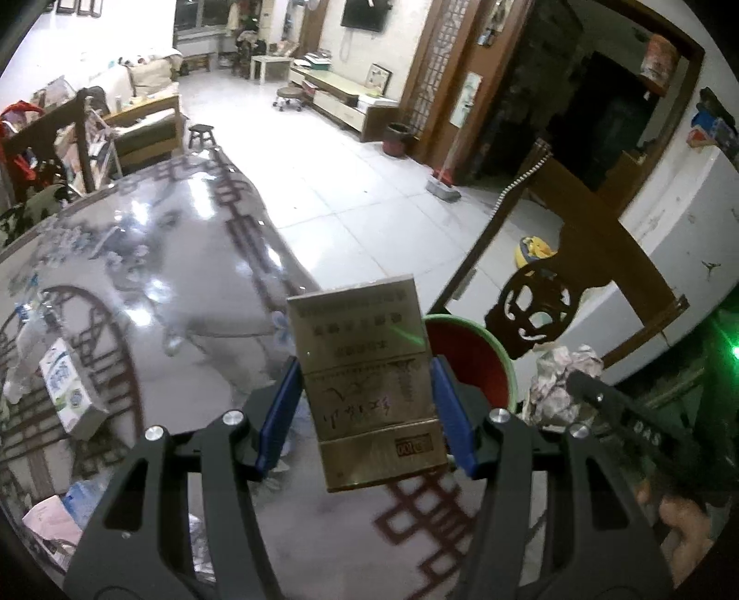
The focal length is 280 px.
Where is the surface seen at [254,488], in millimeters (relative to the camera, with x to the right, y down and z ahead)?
(-103, 180, 196)

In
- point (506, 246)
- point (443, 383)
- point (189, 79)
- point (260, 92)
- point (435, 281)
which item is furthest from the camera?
point (189, 79)

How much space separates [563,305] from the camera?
454 millimetres

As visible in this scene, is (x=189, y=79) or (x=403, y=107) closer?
(x=403, y=107)

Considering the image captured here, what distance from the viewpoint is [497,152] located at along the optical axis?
7.258ft

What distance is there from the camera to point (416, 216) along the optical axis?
1.79 meters

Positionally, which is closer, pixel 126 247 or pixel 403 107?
pixel 126 247

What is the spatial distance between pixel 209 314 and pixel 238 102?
11.698 feet

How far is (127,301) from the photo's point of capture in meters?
0.27

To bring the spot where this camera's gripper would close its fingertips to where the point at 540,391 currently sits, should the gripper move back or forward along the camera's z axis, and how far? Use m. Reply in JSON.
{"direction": "forward", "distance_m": 0.062}

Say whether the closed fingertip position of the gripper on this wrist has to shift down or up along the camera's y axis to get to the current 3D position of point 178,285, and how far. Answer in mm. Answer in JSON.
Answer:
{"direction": "up", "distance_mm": 40}

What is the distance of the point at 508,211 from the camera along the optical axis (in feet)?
1.69

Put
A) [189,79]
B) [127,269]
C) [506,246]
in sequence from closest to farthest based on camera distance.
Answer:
[127,269] < [506,246] < [189,79]

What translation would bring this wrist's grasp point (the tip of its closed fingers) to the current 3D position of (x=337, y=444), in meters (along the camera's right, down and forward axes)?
(-0.012, 0.027, -0.030)

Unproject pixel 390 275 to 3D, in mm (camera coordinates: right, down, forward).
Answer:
(117, -71, 1423)

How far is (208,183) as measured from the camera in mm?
428

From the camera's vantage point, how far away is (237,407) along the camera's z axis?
24.0 cm

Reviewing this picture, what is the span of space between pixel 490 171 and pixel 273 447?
2875 mm

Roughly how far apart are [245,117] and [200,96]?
1.43 meters

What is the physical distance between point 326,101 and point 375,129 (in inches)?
28.53

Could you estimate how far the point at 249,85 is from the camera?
3223mm

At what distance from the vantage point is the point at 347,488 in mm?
96

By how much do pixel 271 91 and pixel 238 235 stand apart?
13.040ft

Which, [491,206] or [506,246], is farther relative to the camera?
[491,206]

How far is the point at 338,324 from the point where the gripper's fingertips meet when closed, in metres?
0.03

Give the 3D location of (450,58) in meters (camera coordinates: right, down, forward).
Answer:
(0.640, -1.782, 1.584)

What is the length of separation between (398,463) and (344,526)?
0.17 m
